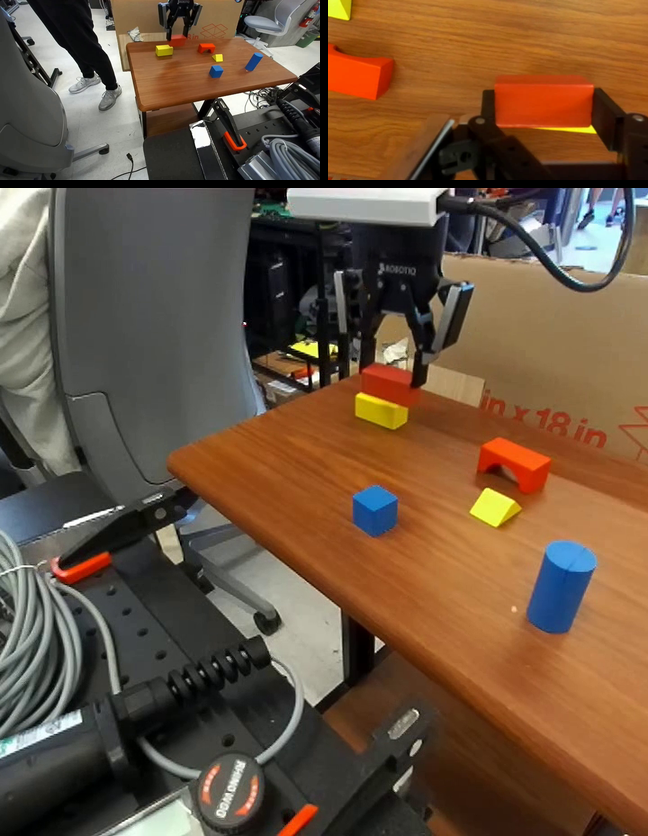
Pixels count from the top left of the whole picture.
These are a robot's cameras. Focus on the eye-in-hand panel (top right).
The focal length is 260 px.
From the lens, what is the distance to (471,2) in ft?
0.712

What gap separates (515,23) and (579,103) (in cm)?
9.7

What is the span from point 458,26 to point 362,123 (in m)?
0.131

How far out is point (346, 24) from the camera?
0.744 ft

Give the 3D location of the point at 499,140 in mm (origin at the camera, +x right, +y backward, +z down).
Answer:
(5, -104, 20)

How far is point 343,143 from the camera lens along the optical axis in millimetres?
262

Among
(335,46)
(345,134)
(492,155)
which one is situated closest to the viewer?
(492,155)

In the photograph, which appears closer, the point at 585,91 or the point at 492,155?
the point at 492,155

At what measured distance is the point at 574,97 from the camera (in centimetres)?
15.6

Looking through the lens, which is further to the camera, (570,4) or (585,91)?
(570,4)

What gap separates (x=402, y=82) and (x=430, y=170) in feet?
0.534

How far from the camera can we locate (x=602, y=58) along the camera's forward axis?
229 mm

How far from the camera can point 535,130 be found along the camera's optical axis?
9.97 inches

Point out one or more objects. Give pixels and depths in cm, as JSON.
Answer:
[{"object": "orange block", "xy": [543, 105], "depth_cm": 16.0}]

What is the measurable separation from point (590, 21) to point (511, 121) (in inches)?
4.76

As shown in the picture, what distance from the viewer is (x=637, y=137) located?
10.2cm

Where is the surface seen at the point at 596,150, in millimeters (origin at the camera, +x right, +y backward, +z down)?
(109, -259, 61)

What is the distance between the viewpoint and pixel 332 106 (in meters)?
0.251
